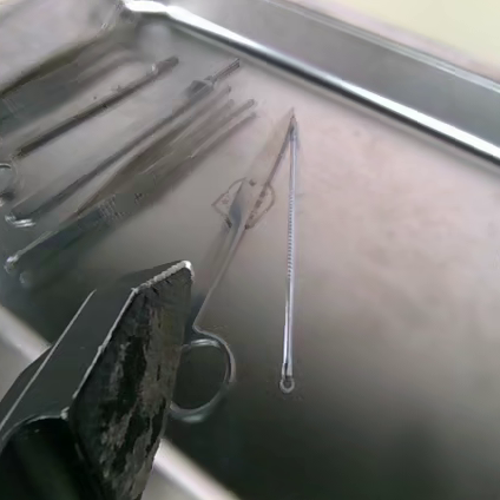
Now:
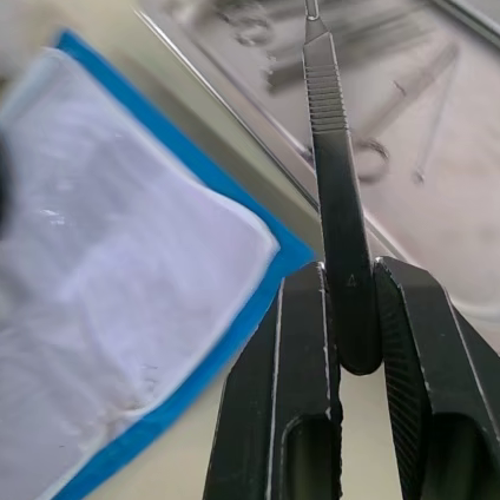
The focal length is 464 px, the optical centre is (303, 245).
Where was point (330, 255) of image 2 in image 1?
on the gripper
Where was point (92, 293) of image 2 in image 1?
out of view
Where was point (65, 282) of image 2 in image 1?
out of view
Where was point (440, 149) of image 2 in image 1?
[305, 303]
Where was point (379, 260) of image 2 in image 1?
on the gripper
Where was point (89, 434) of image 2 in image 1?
out of view
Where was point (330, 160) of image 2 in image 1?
moved
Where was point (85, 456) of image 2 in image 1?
out of view
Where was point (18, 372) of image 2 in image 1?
out of view
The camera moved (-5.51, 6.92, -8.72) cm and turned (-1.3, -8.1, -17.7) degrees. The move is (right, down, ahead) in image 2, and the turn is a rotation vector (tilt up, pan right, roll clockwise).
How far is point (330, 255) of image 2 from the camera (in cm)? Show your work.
Same point in image 1: it moves with the camera, so can't triangulate
Depth by eye ≈ 9.4 cm
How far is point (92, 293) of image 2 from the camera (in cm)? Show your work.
Same point in image 1: out of view, so can't triangulate
Depth by eye ≈ 18.7 cm
